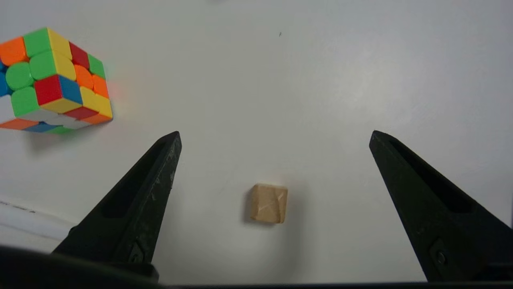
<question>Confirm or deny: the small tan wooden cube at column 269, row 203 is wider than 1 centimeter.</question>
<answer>yes</answer>
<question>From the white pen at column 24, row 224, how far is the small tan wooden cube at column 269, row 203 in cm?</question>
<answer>about 23.2 centimeters</answer>
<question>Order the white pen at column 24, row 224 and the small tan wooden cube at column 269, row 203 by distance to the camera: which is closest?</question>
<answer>the small tan wooden cube</answer>
